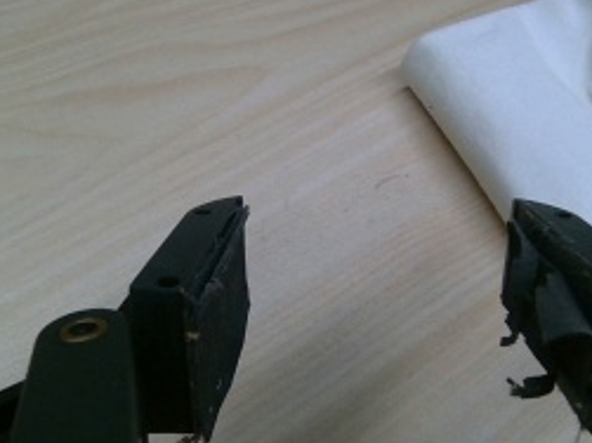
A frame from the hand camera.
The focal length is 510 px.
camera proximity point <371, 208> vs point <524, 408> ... point <524, 408>
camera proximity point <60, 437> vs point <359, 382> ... point <60, 437>
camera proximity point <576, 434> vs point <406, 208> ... point <576, 434>
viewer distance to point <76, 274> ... 5.3 inches
